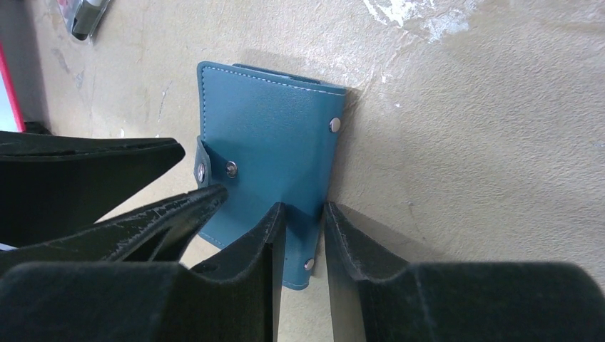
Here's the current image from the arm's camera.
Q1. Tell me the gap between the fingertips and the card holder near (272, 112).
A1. Around 48mm.

